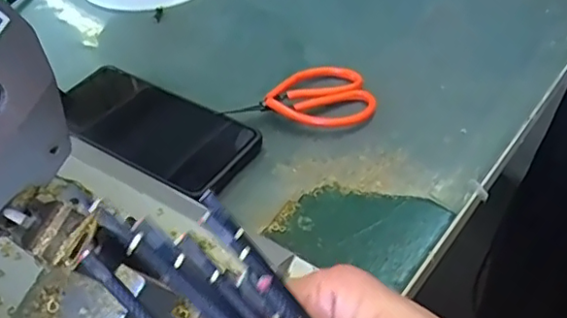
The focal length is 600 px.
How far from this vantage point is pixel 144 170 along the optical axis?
0.409 meters

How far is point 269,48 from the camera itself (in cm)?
52.6

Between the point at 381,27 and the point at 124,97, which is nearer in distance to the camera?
the point at 124,97

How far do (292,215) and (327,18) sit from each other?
0.226 metres

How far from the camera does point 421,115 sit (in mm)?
462

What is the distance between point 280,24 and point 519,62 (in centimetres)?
21.1

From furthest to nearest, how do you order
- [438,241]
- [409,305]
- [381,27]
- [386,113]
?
[381,27], [386,113], [438,241], [409,305]

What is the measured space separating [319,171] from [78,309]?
0.222 m

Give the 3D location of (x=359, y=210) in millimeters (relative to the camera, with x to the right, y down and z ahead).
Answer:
(50, 34, 394)

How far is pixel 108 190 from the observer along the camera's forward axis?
0.374 m

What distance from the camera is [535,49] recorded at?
51.4 cm

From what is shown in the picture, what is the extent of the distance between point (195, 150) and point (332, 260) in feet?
0.421

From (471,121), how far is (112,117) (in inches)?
10.61

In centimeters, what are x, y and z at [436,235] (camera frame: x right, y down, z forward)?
(9.7, 4.8, 37.9)

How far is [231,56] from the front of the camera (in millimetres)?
524

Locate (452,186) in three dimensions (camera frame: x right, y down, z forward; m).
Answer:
(0.114, 0.019, 0.404)

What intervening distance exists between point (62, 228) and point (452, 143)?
305 mm

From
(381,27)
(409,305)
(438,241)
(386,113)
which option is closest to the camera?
(409,305)

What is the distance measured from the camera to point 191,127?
444mm

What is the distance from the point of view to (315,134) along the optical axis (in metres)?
0.450

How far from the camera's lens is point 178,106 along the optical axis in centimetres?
46.7

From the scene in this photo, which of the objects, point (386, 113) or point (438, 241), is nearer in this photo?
point (438, 241)

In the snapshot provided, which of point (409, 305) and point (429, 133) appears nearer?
point (409, 305)
